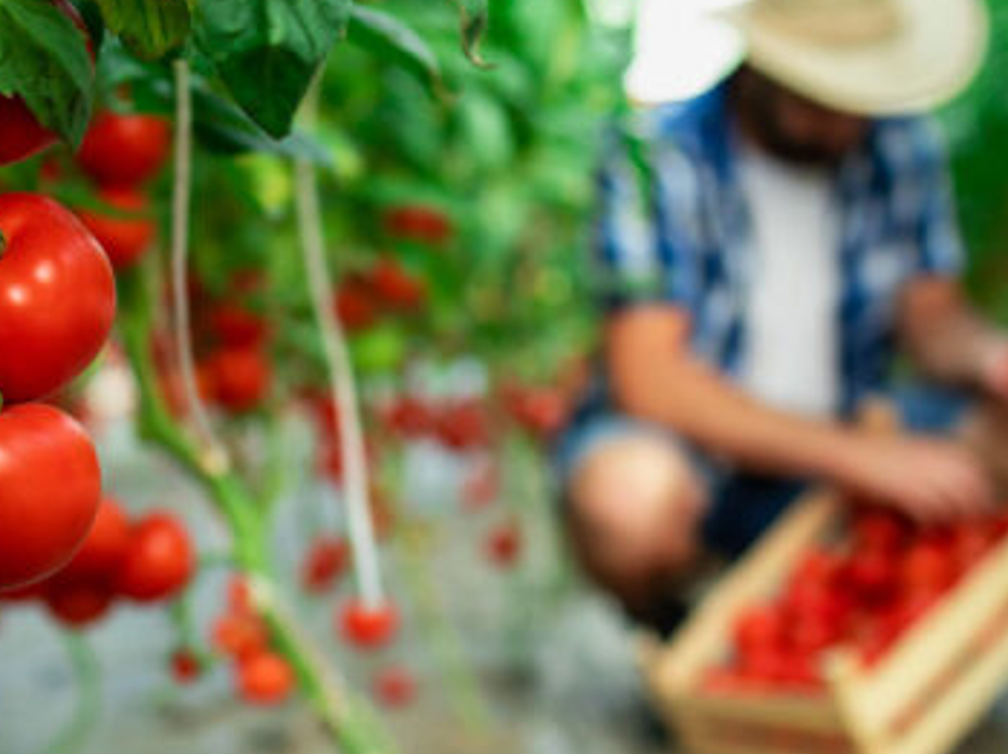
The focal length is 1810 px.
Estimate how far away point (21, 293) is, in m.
1.010
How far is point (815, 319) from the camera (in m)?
2.735
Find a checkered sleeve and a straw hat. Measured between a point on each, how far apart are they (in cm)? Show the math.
Checkered sleeve: pixel (642, 223), depth: about 256.7 cm
Straw hat: pixel (862, 21), depth: about 256.7 cm
Gap across the image: about 42.2 cm
Depth gap = 256.7 - 256.7 = 0.0 cm
Straight-line distance = sqrt(gap across the image^2 + depth gap^2) = sqrt(42.2^2 + 0.0^2) = 42.2 cm
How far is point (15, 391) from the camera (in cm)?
103.4
